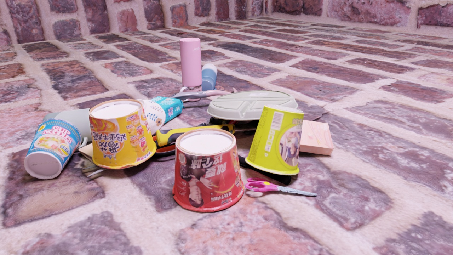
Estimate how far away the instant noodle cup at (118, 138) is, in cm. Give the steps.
Edge pixels: (122, 98), (122, 168)
True span across the view ≈ 15.0 cm
Apparent span = 168 - 98 = 70 px
Focal length ≈ 320 px
Distance from the camera = focal length · true span / apparent span = 320 · 15.0 / 70 = 68.6 cm
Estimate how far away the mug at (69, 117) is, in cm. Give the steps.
Edge pixels: (43, 121), (89, 121)
True span across the view ≈ 11.4 cm
Apparent span = 89 - 43 = 46 px
Distance from the camera = focal length · true span / apparent span = 320 · 11.4 / 46 = 79.3 cm
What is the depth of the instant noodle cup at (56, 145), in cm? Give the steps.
Edge pixels: (65, 121), (40, 179)
True span across the view ≈ 13.4 cm
Apparent span = √((65 - 40)² + (179 - 121)²) = 63 px
Distance from the camera = focal length · true span / apparent span = 320 · 13.4 / 63 = 68.1 cm
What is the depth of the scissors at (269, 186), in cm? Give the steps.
Edge pixels: (245, 184), (316, 193)
True span across the view ≈ 13.4 cm
Apparent span = √((316 - 245)² + (193 - 184)²) = 72 px
Distance from the camera = focal length · true span / apparent span = 320 · 13.4 / 72 = 59.6 cm
